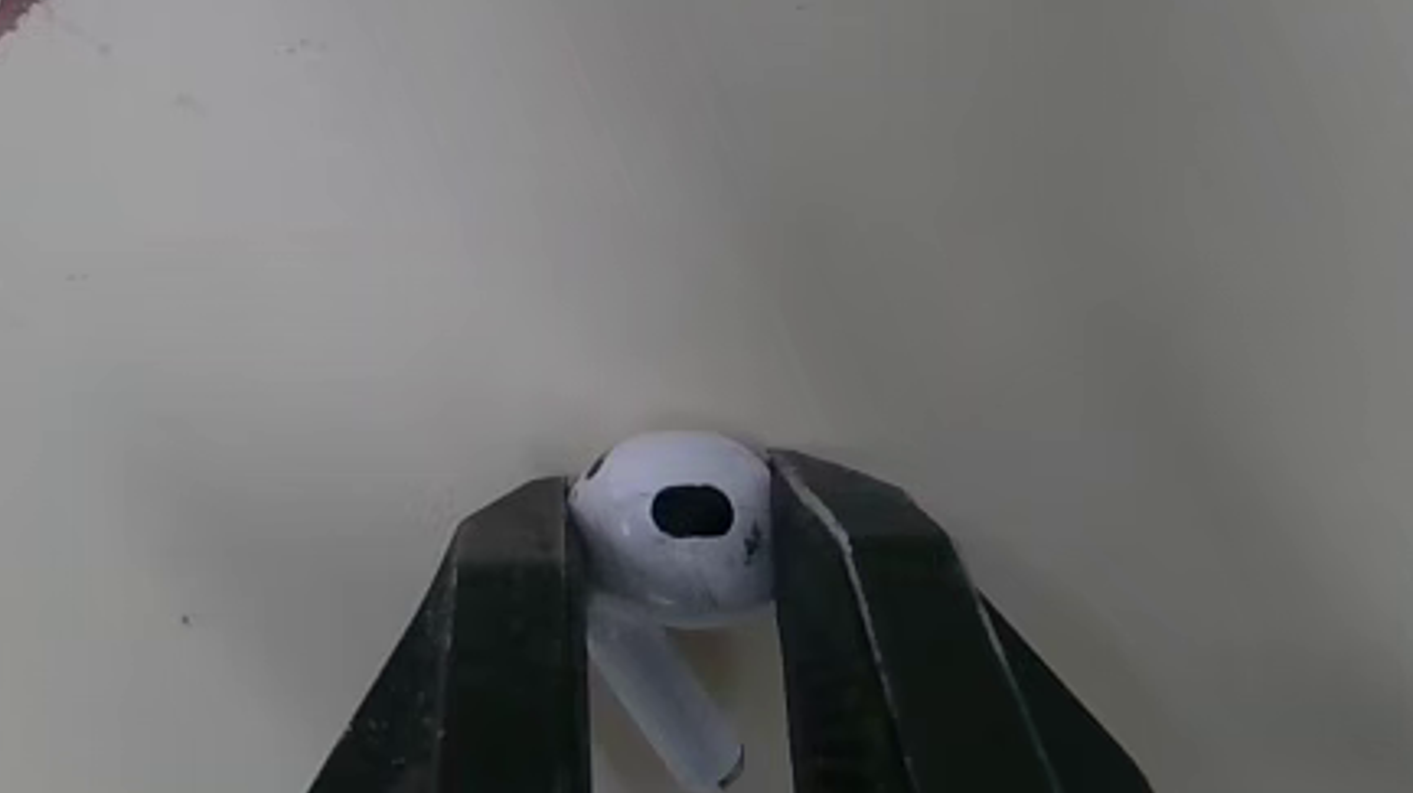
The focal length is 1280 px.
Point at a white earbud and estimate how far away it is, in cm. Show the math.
Pixel: (673, 510)
Edge pixels: (668, 434), (681, 783)
Apparent span = sqrt((681 - 668)^2 + (783 - 434)^2) = 349 px
Physical span: about 2.7 cm
Depth = focal length * physical span / apparent span = 1280 * 2.7 / 349 = 9.9 cm
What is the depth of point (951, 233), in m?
0.098
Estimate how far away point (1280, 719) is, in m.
0.103
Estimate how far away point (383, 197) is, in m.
0.103
